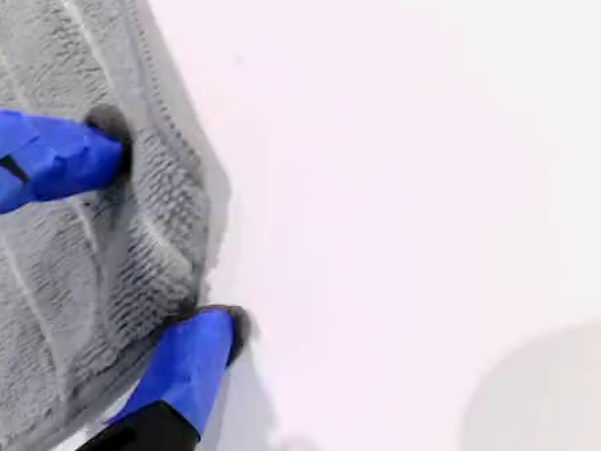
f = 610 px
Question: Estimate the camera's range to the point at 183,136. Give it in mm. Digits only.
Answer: 149

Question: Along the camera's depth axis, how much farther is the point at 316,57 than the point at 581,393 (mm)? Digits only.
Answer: 23

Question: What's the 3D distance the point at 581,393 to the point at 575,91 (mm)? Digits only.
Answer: 58

